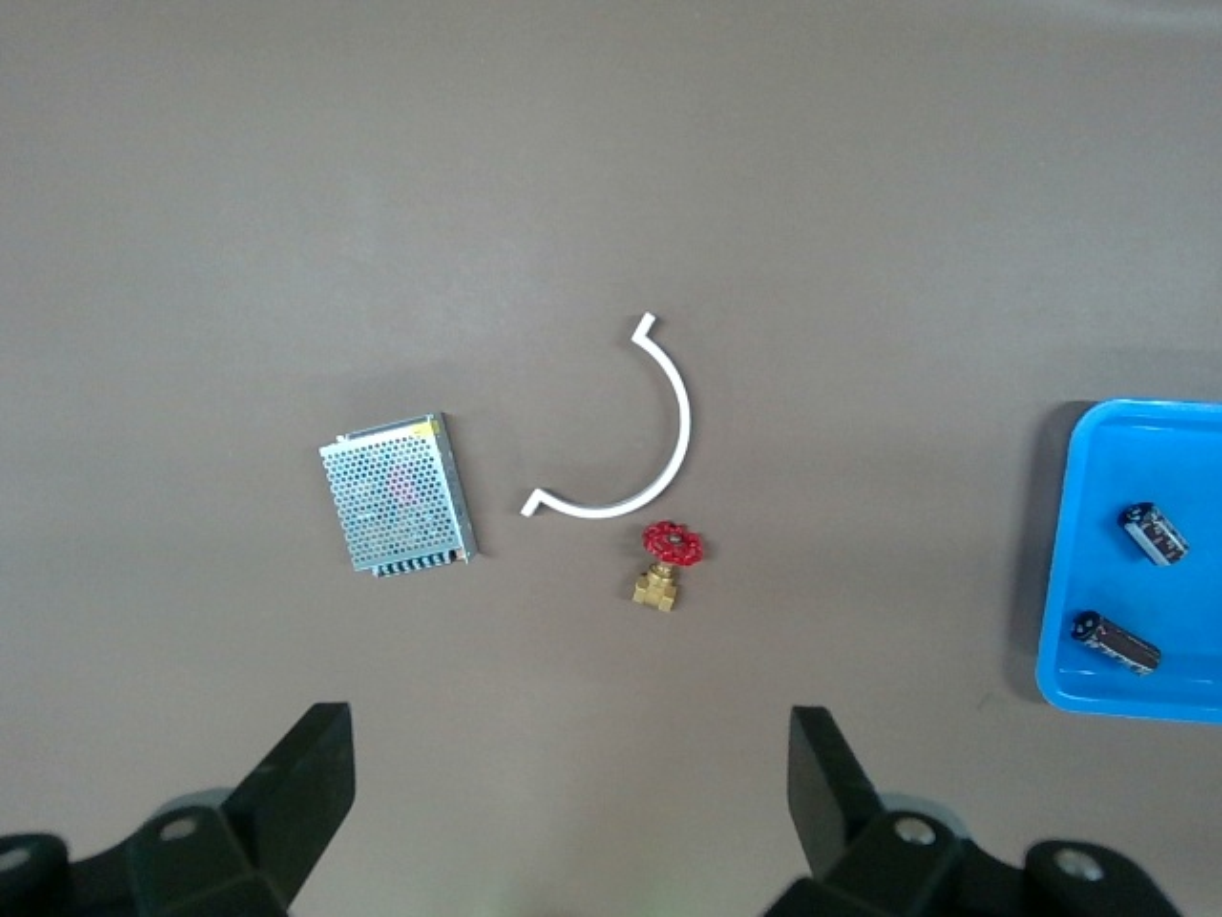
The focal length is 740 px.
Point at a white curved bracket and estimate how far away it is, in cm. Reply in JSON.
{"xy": [642, 342], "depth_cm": 60.3}
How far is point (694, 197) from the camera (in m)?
0.604
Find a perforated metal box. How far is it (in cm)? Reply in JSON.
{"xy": [392, 472], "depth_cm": 61.5}
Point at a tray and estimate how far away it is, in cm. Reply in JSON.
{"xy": [1135, 449], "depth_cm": 61.1}
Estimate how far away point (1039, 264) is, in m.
0.596
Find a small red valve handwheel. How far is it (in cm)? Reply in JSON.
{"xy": [669, 539], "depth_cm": 62.0}
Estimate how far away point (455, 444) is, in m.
0.644
